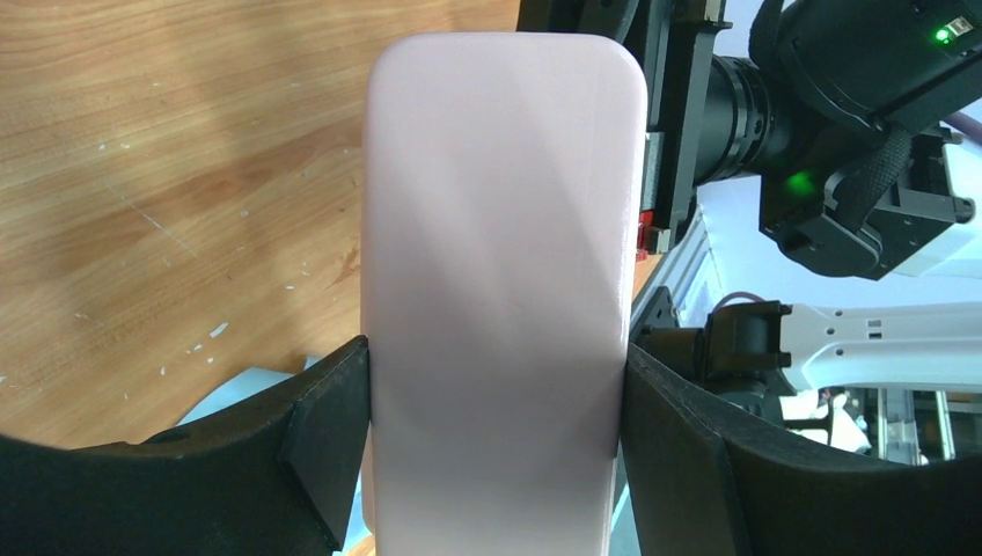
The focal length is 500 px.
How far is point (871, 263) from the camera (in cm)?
24.1
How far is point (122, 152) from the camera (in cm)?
19.5
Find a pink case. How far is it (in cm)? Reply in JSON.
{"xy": [506, 110], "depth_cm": 11.9}
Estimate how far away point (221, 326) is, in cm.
21.9
